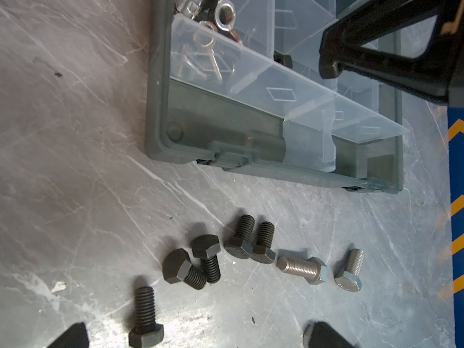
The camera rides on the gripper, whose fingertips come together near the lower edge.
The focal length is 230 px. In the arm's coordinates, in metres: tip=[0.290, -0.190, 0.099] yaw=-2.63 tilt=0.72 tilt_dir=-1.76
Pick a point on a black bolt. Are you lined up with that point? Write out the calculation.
Black bolt: at (147, 335)
Spot straight below the gripper: (142, 290)
Offset right in the image ≈ 0.001 m
Offset up in the image ≈ -0.026 m
Image right, in the arm's axes = (cos(yaw), sin(yaw)) = (cos(-2.63), sin(-2.63)) = (-0.872, -0.490)
Image up, in the arm's axes = (-sin(yaw), cos(yaw)) = (0.490, -0.872)
Move = offset right × image right + offset up × image up = 0.001 × (-0.872, -0.490) + (-0.026) × (0.490, -0.872) = (-0.014, 0.022) m
Target = tip + move = (0.290, -0.190) + (-0.014, 0.022) = (0.276, -0.168) m
Length of the move = √((-0.014)² + 0.022²) = 0.026 m
Lined up (within 0.02 m)? 0.026 ≥ 0.02, so no
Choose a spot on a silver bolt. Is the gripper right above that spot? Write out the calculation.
Silver bolt: at (348, 280)
Spot straight below the gripper: (142, 290)
Offset right in the image ≈ 0.238 m
Offset up in the image ≈ -0.020 m, after correcting for the viewing angle (in raw pixels, the point is above the landing spot)
Image right, in the arm's axes = (cos(yaw), sin(yaw)) = (cos(-2.63), sin(-2.63)) = (-0.872, -0.490)
Image up, in the arm's axes = (-sin(yaw), cos(yaw)) = (0.490, -0.872)
Move = offset right × image right + offset up × image up = 0.238 × (-0.872, -0.490) + (-0.020) × (0.490, -0.872) = (-0.217, -0.099) m
Target = tip + move = (0.290, -0.190) + (-0.217, -0.099) = (0.073, -0.289) m
Length of the move = √((-0.217)² + (-0.099)²) = 0.239 m
Lined up (within 0.02 m)? 0.239 ≥ 0.02, so no
